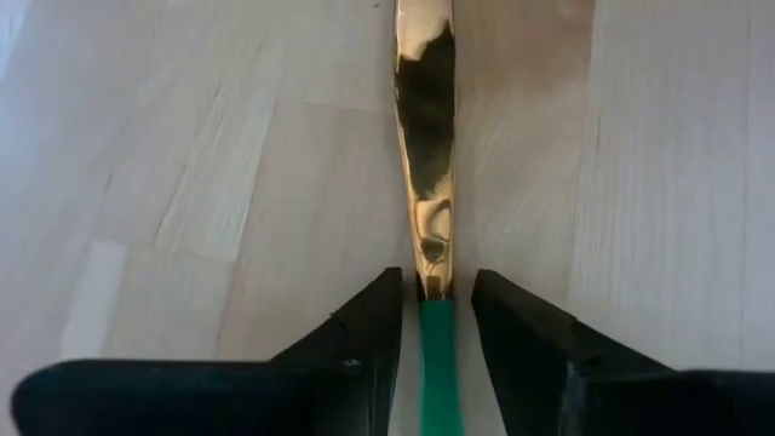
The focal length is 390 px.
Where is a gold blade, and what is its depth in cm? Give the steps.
Location: (437, 176)
Edges: (401, 150), (453, 150)
Span in pixels = 453 - 401 = 52 px
True span ≈ 1.4 cm
Distance = focal length * true span / span in pixels = 390 * 1.4 / 52 = 10.5 cm
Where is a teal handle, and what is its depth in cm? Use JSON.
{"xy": [440, 397], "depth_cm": 10.0}
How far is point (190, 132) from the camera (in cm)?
12.3
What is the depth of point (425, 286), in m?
0.102
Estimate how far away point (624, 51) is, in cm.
12.1
